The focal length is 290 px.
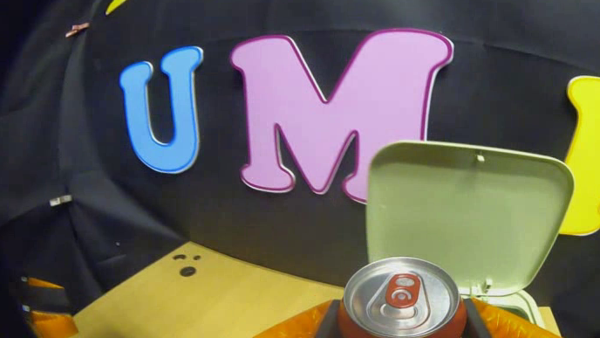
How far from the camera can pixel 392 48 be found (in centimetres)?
32.6

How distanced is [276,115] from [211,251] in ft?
1.962

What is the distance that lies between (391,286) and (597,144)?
1.258ft

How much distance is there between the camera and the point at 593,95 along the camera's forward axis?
0.197 m

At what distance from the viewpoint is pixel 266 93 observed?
0.435m

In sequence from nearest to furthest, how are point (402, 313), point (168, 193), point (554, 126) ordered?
point (402, 313) → point (554, 126) → point (168, 193)

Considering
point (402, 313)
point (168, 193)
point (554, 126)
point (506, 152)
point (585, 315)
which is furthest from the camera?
point (168, 193)

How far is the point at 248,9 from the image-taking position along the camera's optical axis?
1.338ft

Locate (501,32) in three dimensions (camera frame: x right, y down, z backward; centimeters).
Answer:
(23.4, -21.1, -25.0)

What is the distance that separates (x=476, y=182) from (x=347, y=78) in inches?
9.68

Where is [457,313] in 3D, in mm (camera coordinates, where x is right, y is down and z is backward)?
(63, 73, -92)

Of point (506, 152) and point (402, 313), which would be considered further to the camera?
point (506, 152)

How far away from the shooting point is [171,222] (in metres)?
0.808

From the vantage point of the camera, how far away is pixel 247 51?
1.400 feet

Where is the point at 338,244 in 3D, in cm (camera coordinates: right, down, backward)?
(7.0, 16.3, -51.9)

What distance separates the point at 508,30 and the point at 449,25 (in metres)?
0.080

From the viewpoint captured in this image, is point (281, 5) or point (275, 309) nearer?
point (281, 5)

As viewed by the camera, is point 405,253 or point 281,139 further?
point 281,139

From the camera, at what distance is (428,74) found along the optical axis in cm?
31.6

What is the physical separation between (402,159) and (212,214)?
54.8 centimetres

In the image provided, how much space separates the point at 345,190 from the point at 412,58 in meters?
0.250

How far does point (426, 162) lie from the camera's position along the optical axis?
0.215 m

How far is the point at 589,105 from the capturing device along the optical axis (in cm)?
20.6
